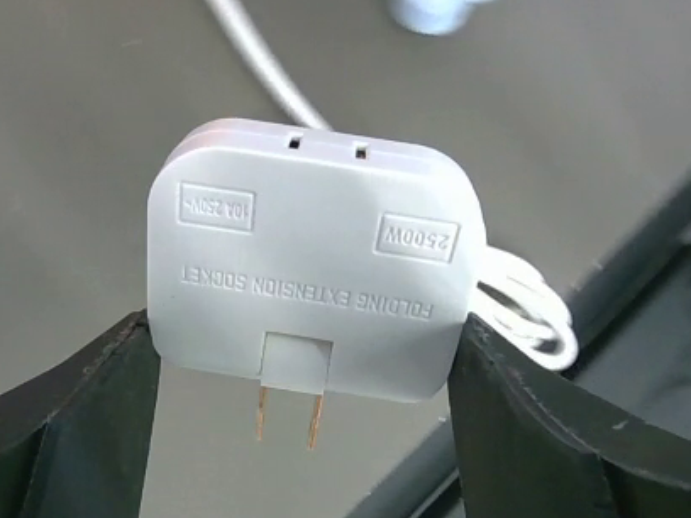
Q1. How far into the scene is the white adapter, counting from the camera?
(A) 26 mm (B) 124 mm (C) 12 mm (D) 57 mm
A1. (B) 124 mm

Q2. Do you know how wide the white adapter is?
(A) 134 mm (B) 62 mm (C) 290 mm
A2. (B) 62 mm

